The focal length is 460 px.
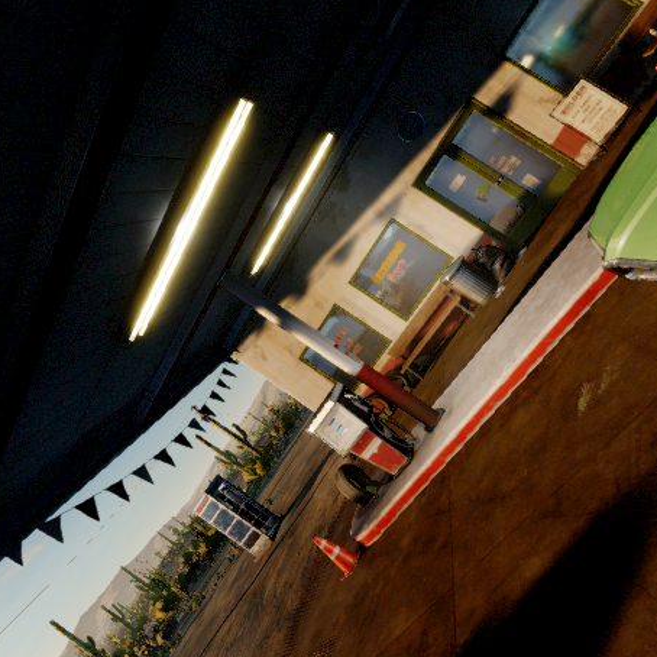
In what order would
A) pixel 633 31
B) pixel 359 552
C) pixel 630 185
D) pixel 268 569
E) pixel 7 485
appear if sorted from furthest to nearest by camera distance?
pixel 268 569 → pixel 633 31 → pixel 359 552 → pixel 7 485 → pixel 630 185

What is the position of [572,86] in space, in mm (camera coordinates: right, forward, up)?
(4218, 8083, 4217)

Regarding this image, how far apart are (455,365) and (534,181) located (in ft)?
13.0

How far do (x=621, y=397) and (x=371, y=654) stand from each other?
145 inches

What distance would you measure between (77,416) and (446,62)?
343 inches

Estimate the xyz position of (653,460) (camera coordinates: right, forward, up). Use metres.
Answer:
(2.17, 3.23, -0.88)

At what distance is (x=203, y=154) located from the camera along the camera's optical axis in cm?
434

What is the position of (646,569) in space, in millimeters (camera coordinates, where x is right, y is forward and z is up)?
(1825, 2806, -1383)

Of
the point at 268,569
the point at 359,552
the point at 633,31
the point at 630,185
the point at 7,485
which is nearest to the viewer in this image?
the point at 630,185

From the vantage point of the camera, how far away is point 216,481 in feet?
51.3

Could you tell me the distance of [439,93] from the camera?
8.92 metres

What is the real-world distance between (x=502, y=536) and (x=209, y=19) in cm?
488

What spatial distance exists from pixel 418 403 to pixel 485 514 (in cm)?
244

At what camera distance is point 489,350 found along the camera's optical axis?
6814 millimetres

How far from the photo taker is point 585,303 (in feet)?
17.5

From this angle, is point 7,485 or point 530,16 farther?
point 530,16

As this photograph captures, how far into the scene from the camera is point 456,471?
591 cm

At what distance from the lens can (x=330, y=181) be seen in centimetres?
963

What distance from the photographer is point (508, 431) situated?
5296 millimetres

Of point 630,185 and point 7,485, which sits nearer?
point 630,185

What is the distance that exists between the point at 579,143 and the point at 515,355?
529cm

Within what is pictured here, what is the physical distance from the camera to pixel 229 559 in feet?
71.4

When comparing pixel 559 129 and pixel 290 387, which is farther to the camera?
pixel 290 387
